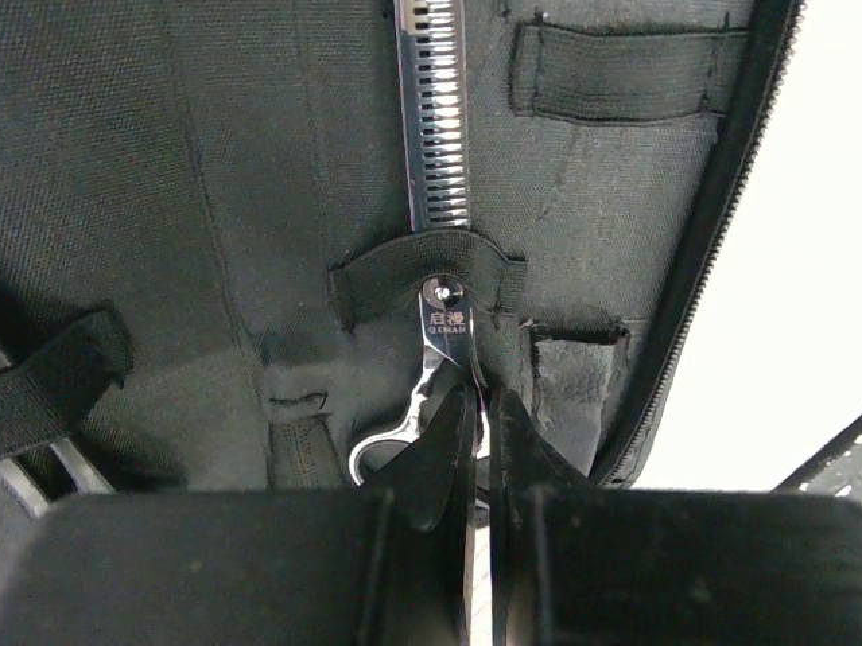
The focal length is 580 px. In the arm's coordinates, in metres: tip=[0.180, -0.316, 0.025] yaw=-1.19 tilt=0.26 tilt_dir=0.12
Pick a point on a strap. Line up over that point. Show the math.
Strap: at (12, 413)
Going straight down, the gripper lands at: (477, 390)
Offset right in the picture ≈ -0.093 m
Offset up in the picture ≈ 0.020 m (as if seen from straight overhead; perspective puts the point's pixel below the landing spot)
Picture right, in the arm's axes = (cos(yaw), sin(yaw)) = (cos(-1.19), sin(-1.19)) = (0.372, -0.928)
Picture up, in the arm's axes = (-sin(yaw), cos(yaw)) = (0.928, 0.372)
Move = offset right * picture right + offset up * picture up = -0.093 * (0.372, -0.928) + 0.020 * (0.928, 0.372) = (-0.016, 0.094) m
Target = tip + move = (0.180, -0.316) + (-0.016, 0.094) = (0.164, -0.222) m
Length of the move = sqrt((-0.016)^2 + 0.094^2) = 0.095 m
Lined up to begin with (within 0.02 m)? 0.095 >= 0.02, so no
